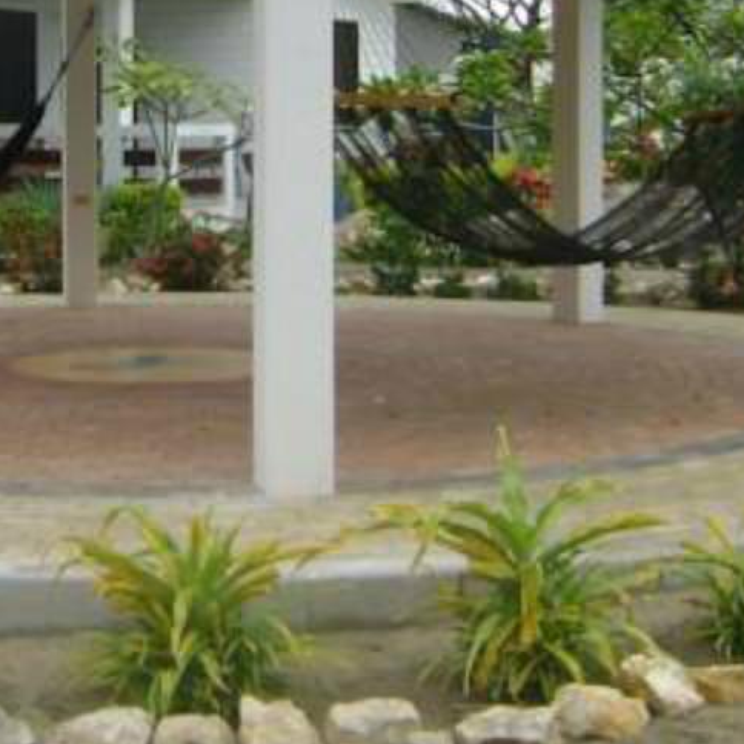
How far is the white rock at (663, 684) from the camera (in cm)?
406.6
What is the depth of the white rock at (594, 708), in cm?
392.4
